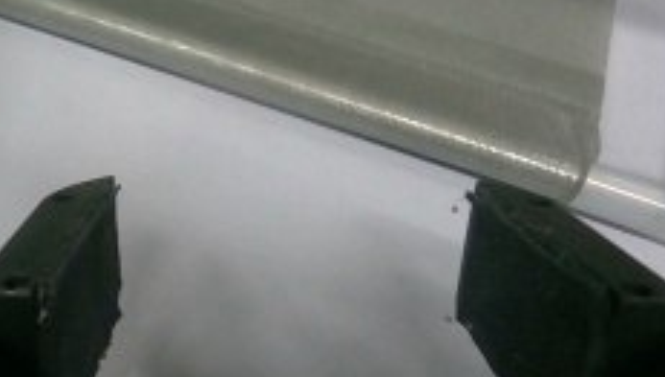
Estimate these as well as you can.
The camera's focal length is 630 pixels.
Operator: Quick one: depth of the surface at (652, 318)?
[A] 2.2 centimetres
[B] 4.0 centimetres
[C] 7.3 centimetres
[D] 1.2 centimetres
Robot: [C] 7.3 centimetres
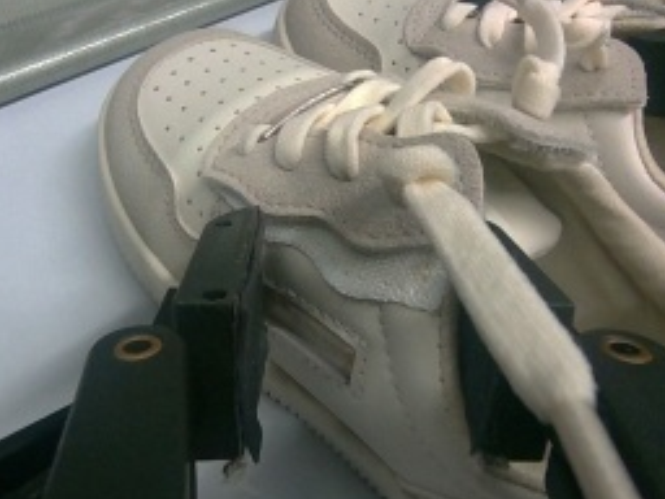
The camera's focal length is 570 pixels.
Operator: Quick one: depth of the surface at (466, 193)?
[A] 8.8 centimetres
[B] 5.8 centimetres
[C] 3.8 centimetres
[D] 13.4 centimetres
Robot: [A] 8.8 centimetres
